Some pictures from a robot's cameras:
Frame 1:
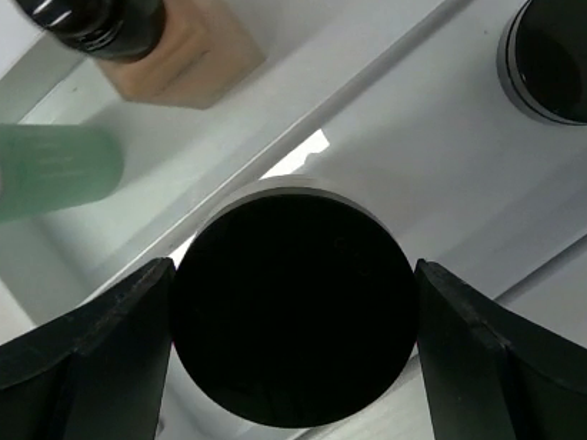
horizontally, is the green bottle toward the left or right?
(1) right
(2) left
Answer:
2
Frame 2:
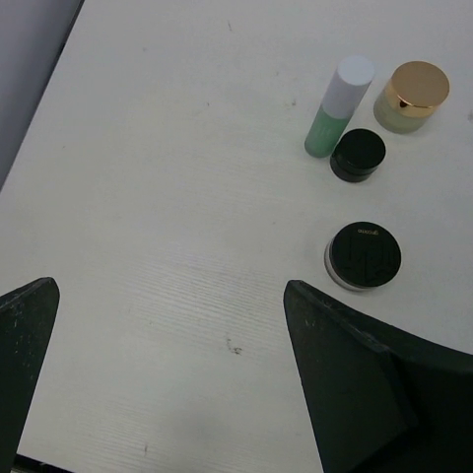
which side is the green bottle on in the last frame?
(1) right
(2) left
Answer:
1
